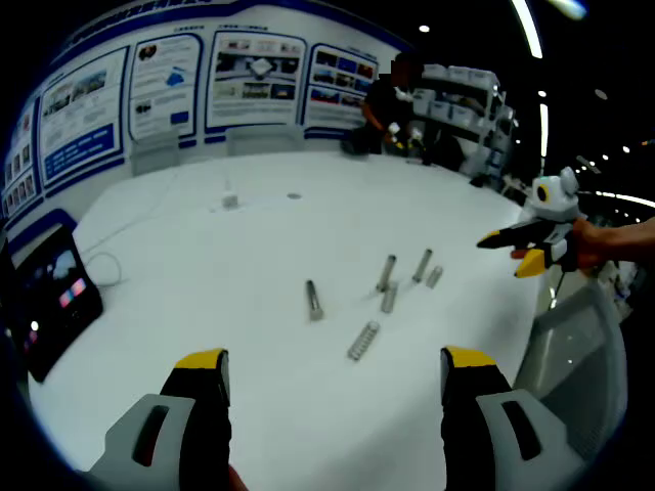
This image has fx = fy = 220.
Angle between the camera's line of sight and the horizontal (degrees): 34 degrees
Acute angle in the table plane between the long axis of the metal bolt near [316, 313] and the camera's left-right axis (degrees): 78 degrees
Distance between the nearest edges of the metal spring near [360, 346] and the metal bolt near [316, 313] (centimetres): 5.1 cm
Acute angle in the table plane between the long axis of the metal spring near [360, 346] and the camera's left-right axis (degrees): 56 degrees
